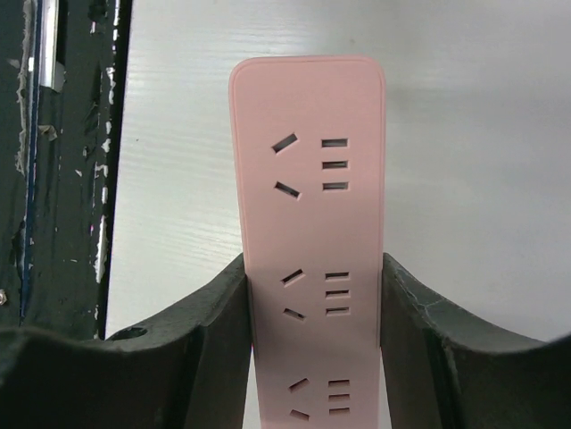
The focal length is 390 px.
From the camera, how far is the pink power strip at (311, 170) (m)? 0.111 m.
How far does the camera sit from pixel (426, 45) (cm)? 21.4 cm.
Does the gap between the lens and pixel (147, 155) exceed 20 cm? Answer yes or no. Yes.
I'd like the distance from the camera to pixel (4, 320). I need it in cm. 29.9 cm.
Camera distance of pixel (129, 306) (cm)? 27.7 cm.
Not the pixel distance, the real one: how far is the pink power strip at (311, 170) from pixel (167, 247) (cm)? 18.1 cm.
